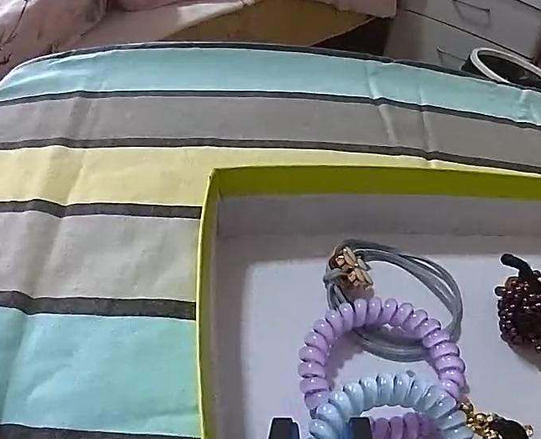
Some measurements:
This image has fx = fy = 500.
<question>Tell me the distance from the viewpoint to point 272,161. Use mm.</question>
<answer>239 mm.</answer>
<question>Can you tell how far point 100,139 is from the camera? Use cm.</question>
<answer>24.6 cm.</answer>
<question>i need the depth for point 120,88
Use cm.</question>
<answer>28.4 cm.</answer>
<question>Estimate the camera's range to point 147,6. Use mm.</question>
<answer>708 mm.</answer>
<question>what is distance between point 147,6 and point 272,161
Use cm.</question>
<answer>59.4 cm.</answer>
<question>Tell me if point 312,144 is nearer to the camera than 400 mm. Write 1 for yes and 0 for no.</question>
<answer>1</answer>
